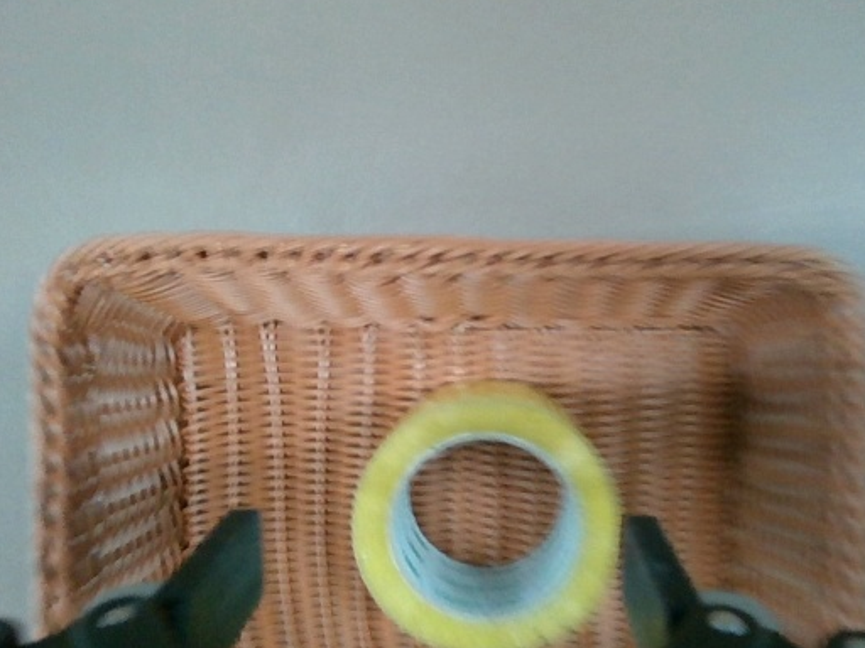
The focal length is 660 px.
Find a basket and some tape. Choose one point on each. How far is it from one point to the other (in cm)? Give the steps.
Basket: at (448, 259), depth ≈ 27.0 cm
Tape: at (448, 625), depth ≈ 28.0 cm
Offset in the image plane ≈ 15.6 cm
Depth offset = 28.0 - 27.0 = 1.0 cm
Distance = √(offset in the image plane² + depth offset²) = √(15.6² + 1.0²) = 15.6 cm
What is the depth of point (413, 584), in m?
0.282
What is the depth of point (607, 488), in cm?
27.6
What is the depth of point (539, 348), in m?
0.326
